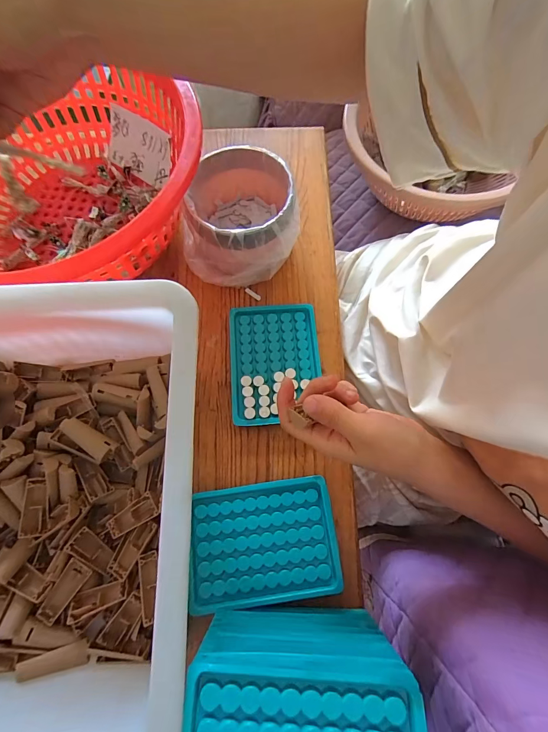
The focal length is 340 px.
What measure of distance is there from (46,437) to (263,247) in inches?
11.02

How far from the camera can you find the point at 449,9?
0.186 metres

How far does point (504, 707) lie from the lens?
18.2 centimetres

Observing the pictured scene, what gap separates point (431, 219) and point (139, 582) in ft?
1.815

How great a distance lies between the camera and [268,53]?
10.13 inches

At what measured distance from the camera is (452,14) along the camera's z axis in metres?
0.187

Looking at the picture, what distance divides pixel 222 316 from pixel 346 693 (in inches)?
13.13

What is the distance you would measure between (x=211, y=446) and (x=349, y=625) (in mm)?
192

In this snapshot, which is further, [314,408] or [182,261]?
[182,261]

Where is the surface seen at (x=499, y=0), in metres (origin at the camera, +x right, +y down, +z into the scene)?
(0.115, -0.186, 0.171)

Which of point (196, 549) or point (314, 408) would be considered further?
point (196, 549)

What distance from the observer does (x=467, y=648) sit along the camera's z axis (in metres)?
0.223

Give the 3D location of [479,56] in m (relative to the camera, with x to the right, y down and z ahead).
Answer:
(0.115, -0.173, 0.188)

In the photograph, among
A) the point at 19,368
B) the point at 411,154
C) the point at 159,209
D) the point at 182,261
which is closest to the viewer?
the point at 411,154

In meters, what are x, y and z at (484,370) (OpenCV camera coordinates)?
(0.152, 0.003, 0.243)

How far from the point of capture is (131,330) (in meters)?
0.304

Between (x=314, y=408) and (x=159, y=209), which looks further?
(x=159, y=209)

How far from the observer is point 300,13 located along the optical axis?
0.758 feet

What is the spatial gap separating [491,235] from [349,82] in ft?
0.685

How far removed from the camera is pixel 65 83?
240 mm

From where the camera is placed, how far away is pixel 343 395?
26.5 cm

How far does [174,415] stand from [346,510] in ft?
0.620

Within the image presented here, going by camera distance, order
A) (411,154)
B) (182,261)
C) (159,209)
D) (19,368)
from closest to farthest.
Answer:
1. (411,154)
2. (159,209)
3. (19,368)
4. (182,261)
